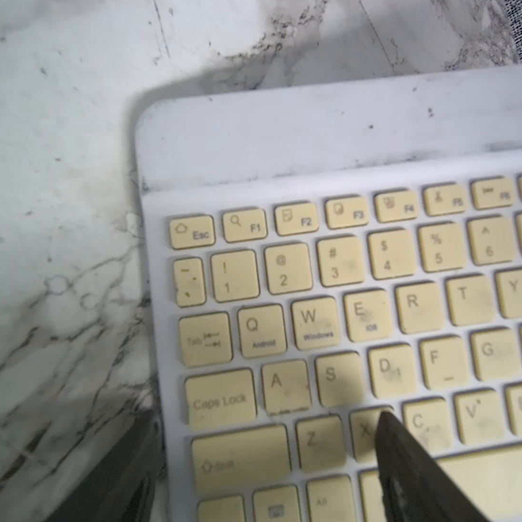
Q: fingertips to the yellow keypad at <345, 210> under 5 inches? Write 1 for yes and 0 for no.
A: 1
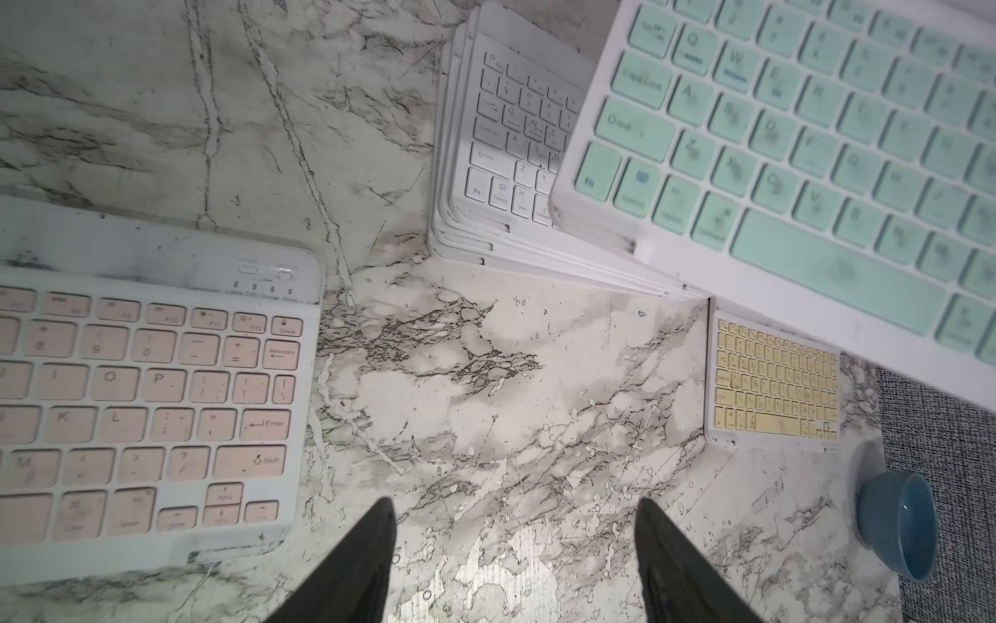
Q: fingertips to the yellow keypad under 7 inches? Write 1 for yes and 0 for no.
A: 0
